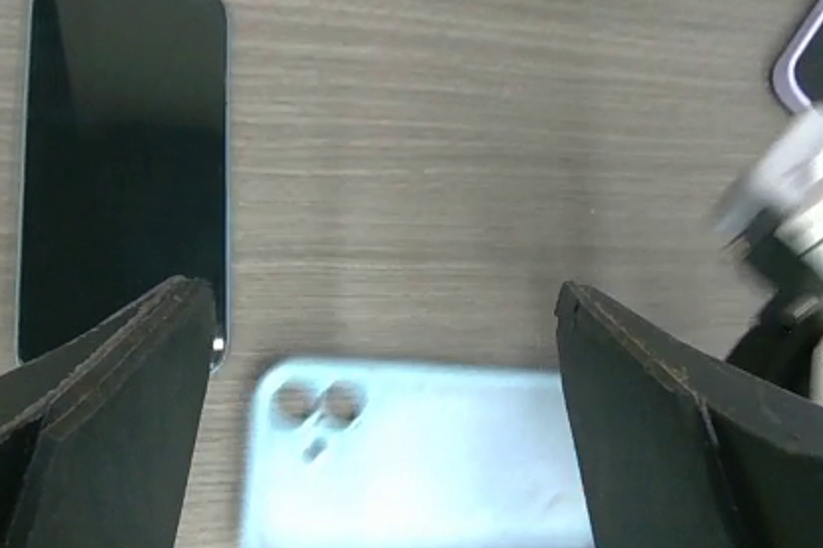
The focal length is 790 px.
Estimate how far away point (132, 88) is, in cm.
28.2
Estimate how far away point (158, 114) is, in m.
0.28
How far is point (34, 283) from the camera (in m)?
0.26
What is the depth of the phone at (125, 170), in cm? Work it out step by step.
Actual size ~ 7.0 cm
Opposite edges: (22, 169), (227, 171)
Apparent size = sqrt((227 - 22)**2 + (171 - 169)**2) = 205 px
Depth = focal length * actual size / apparent size = 790 * 7.0 / 205 = 27.0 cm
